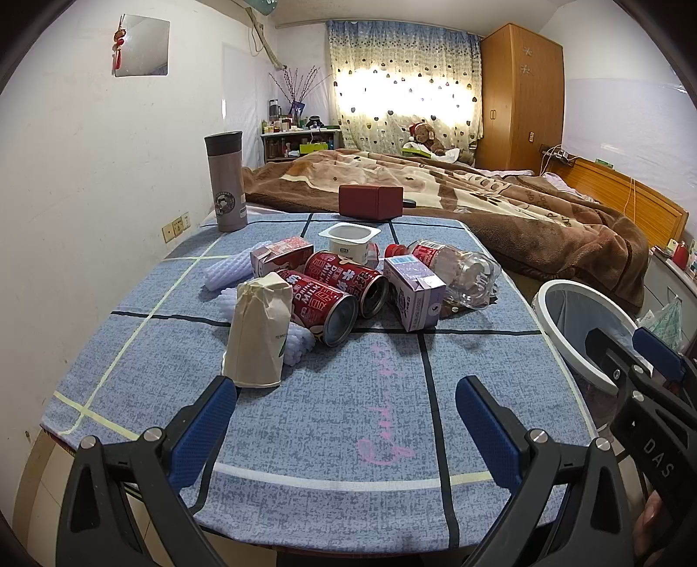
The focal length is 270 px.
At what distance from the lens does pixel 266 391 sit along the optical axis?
0.668 ft

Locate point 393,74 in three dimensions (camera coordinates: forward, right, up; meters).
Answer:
(1.899, 0.476, 2.215)

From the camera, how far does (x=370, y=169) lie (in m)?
1.125

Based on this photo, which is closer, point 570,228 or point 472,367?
point 472,367

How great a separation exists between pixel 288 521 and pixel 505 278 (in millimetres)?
392

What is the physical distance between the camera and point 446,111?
2.051 meters

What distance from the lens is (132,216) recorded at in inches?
35.01

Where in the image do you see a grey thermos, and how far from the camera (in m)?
(226, 187), 0.435 m

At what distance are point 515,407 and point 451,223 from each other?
42.6 cm

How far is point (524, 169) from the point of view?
1608 millimetres

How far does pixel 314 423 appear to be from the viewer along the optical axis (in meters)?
0.183

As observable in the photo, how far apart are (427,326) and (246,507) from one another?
224 mm

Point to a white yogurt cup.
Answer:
(349, 238)

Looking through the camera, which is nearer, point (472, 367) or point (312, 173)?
point (472, 367)

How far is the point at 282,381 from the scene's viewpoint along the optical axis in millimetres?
213

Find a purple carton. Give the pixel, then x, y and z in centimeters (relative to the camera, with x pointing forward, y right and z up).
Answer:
[414, 292], at (23.4, 6.1, 0.8)

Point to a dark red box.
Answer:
[370,200]

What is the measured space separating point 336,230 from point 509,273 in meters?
0.603

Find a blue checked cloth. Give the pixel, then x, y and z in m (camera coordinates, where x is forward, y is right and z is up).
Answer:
[392,392], at (0.205, 0.038, -0.073)

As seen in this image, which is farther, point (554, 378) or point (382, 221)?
point (382, 221)

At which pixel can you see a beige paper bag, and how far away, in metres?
[259, 331], 0.191 metres

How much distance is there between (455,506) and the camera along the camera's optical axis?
0.410 ft

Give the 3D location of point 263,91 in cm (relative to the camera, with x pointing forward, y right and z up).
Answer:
(185.4, -75.7, 195.8)
